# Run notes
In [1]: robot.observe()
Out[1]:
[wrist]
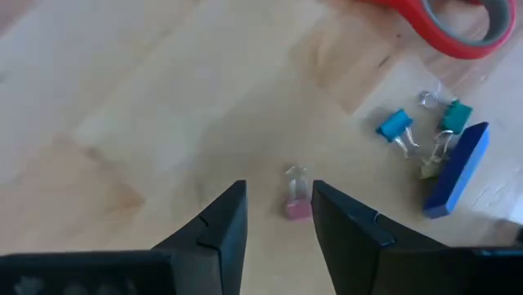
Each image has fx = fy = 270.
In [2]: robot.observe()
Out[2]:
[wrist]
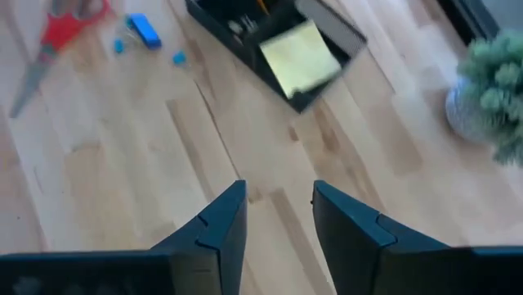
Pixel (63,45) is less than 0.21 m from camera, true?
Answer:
No
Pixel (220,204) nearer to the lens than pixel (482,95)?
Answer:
Yes
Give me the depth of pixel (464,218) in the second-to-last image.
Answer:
0.139 m
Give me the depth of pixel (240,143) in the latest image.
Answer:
0.324 m
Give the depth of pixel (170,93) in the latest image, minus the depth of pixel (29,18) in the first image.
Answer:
0.221 m
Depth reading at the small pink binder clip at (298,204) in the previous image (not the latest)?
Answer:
0.126 m
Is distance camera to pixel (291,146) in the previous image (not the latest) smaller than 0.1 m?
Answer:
No
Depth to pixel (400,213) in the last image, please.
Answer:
0.319 m
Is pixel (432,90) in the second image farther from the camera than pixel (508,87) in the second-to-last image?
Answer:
Yes
